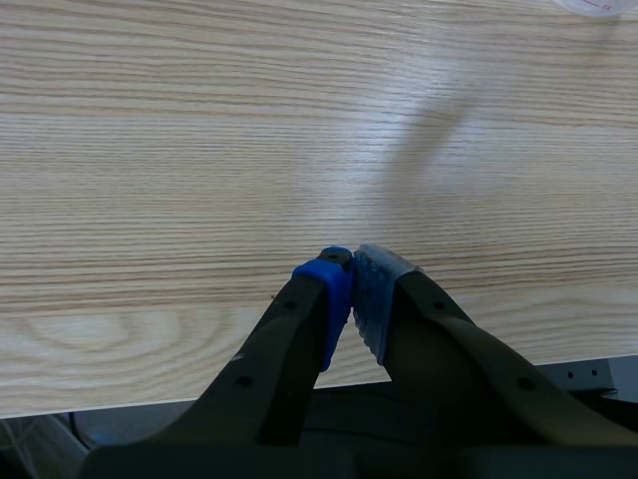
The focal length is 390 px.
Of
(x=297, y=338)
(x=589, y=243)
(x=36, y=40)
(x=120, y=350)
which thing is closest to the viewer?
(x=297, y=338)

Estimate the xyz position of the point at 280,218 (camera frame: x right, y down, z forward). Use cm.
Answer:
(-1.8, -1.3, 17.3)

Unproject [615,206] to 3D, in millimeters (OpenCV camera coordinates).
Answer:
(157, -22, 207)

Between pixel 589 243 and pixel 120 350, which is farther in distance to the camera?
pixel 589 243

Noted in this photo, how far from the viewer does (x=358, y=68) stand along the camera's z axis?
19.9cm

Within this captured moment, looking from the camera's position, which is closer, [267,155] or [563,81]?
[267,155]

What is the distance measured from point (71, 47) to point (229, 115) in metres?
0.076

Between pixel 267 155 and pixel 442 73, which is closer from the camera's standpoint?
pixel 267 155

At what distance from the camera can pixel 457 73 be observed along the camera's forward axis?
0.209 m

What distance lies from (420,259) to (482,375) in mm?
113

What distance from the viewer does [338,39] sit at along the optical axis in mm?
200

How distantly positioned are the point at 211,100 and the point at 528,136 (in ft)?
0.537

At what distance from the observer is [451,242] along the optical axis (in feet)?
0.609

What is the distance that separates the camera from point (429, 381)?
0.088m

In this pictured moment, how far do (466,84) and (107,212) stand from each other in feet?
0.613

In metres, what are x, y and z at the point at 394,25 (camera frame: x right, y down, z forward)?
(0.039, -0.119, 0.209)

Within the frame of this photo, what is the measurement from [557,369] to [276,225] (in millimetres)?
149

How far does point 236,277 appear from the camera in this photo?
16.4cm

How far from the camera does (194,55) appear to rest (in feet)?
0.603

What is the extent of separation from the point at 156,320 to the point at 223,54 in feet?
0.417

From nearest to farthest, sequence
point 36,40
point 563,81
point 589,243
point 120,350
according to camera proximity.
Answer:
1. point 120,350
2. point 36,40
3. point 589,243
4. point 563,81

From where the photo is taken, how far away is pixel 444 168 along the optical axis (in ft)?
0.637

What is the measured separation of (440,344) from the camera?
0.083 meters
